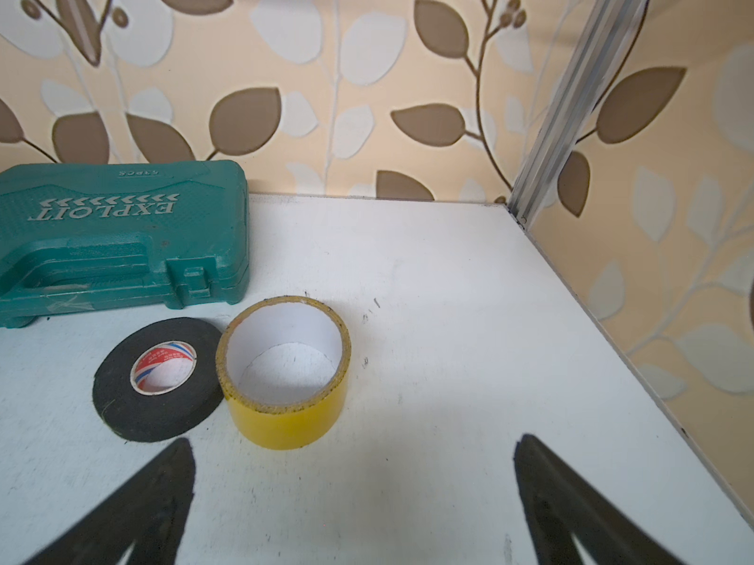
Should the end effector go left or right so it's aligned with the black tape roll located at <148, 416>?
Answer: left
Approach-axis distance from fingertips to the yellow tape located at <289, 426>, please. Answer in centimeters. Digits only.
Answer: 7.6
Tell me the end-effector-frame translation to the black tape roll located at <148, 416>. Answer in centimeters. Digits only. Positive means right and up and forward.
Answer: (-13.5, -8.4, 8.6)
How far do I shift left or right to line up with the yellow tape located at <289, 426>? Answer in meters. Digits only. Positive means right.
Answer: -0.038
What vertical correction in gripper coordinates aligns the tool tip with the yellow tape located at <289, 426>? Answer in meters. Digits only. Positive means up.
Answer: -0.080
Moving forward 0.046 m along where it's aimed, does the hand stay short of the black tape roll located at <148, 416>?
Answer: Yes.
